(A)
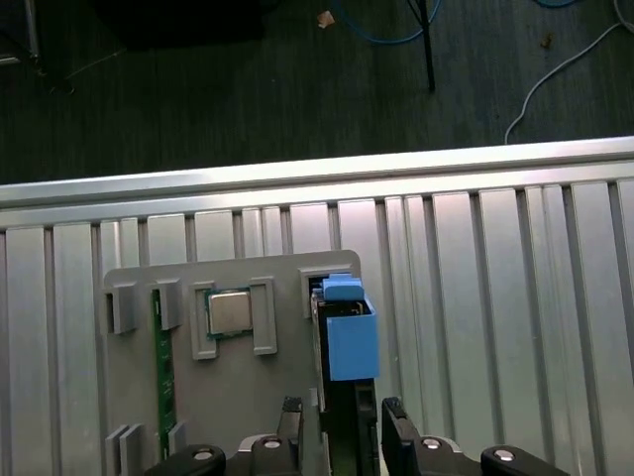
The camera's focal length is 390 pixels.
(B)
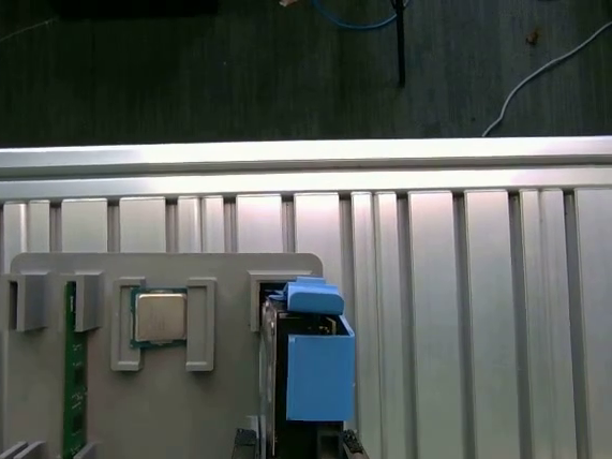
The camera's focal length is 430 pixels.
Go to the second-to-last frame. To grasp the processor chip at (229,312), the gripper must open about 3.2cm.
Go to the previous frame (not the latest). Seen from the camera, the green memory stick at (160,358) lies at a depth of 28.4cm.
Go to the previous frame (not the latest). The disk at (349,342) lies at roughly 16.0cm from the camera.
